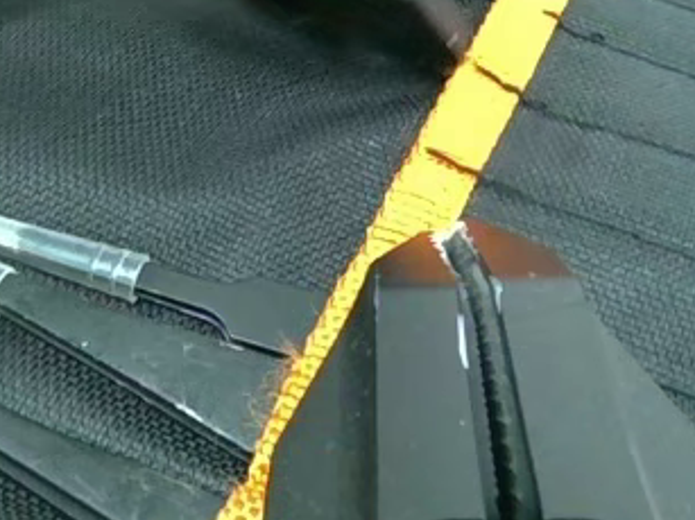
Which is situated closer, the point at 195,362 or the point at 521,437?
the point at 521,437

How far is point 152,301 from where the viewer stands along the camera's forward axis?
0.110 metres

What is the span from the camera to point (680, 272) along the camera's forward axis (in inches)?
4.37

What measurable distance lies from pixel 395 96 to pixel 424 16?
1.3 cm

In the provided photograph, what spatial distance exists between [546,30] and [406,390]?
0.083m

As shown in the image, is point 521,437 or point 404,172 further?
point 404,172

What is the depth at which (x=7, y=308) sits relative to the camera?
0.109m

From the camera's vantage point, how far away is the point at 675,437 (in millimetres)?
66

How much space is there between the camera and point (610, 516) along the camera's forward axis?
0.059 metres

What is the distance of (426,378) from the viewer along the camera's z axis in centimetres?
6.7

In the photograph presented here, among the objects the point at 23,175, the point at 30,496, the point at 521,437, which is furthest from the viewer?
the point at 23,175

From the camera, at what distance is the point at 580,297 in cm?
7.5

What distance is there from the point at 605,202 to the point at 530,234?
1.2cm

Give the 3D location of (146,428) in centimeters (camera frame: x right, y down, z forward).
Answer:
(-2.3, 1.9, 10.1)

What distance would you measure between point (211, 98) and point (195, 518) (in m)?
0.059

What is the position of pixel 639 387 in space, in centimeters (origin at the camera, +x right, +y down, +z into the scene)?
(2.3, 1.0, 6.9)

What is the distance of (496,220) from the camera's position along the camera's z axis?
0.384ft

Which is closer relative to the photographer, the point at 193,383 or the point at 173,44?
the point at 193,383

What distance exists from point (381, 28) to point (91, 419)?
0.218 feet

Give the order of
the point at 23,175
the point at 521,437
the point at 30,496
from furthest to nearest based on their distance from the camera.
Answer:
the point at 23,175 → the point at 30,496 → the point at 521,437

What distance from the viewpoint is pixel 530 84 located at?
12.7 cm

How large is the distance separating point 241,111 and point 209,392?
1.67 inches

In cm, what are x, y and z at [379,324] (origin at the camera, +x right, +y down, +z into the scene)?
(0.3, 0.5, 7.2)
